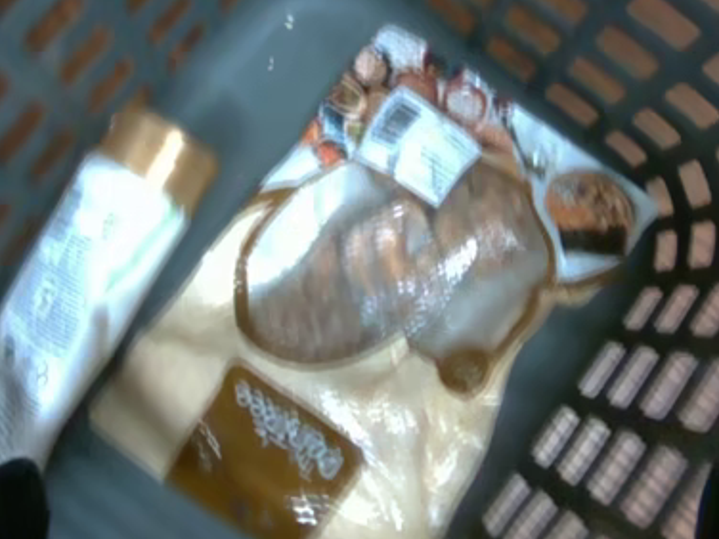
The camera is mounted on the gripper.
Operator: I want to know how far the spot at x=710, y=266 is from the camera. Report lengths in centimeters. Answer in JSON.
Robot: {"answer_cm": 24.8}
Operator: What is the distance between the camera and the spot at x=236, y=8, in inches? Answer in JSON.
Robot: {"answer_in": 11.3}
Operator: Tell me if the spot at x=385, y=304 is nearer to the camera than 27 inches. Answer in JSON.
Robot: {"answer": true}
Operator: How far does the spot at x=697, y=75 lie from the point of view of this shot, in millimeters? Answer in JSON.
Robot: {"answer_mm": 226}
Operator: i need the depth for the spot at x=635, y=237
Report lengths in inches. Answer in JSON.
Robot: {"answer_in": 11.3}
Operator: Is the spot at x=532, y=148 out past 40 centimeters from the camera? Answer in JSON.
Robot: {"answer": false}
